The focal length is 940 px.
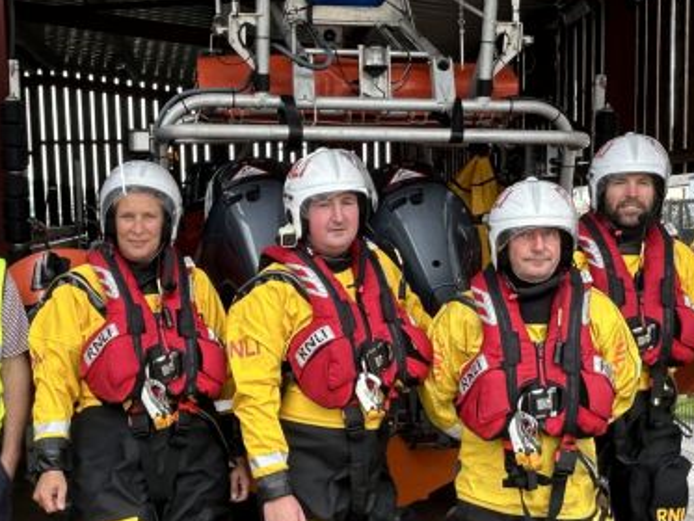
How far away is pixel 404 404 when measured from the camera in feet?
10.1

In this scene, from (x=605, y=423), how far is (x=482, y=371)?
0.38m

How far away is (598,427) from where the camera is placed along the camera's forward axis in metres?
2.62

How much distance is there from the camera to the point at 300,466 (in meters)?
2.74

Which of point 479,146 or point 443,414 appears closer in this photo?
point 443,414

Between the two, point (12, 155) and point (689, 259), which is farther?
point (12, 155)

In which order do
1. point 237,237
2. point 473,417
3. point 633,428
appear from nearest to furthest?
point 473,417, point 633,428, point 237,237

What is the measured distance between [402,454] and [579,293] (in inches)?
42.1

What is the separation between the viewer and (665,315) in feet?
10.1

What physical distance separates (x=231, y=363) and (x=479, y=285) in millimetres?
760

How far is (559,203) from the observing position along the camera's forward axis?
2.70 m

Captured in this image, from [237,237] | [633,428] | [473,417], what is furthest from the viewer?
[237,237]

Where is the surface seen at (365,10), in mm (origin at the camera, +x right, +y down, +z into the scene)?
(86, -1163, 4515)

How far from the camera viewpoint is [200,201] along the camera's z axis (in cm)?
465

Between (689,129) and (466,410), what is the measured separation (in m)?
4.32

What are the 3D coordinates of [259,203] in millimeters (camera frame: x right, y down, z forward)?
(-341, -218, 3689)

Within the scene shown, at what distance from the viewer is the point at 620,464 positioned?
10.2 ft

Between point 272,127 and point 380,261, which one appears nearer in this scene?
point 380,261

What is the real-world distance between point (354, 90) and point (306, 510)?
6.84ft

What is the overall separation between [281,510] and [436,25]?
277 inches

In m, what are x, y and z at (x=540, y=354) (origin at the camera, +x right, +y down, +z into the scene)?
(0.54, 0.26, 2.64)

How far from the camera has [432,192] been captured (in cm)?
382

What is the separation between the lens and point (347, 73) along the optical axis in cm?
426
